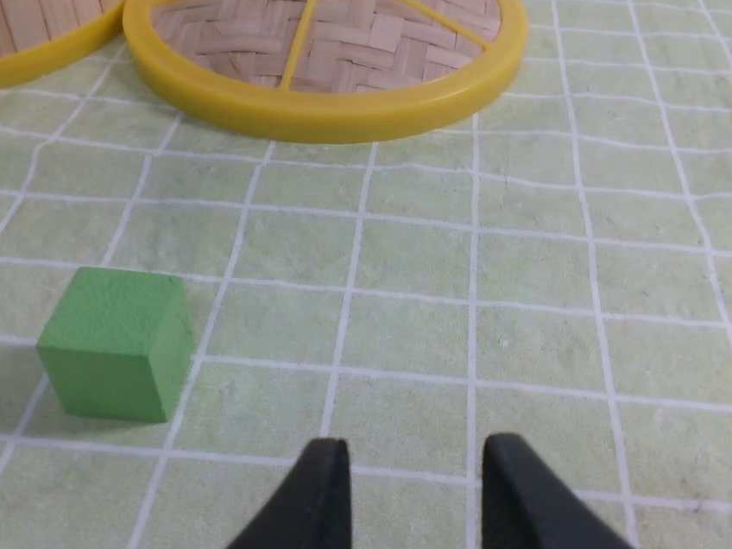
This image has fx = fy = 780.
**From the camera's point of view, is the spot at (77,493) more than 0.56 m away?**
Nope.

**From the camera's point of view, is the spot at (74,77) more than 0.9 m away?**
Nope.

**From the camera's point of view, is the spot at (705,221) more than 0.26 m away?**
Yep.

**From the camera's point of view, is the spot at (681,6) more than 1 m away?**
Nope.

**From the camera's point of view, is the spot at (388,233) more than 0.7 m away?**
Nope.

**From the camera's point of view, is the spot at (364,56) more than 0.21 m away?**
Yep.

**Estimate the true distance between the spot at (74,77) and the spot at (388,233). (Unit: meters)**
0.197

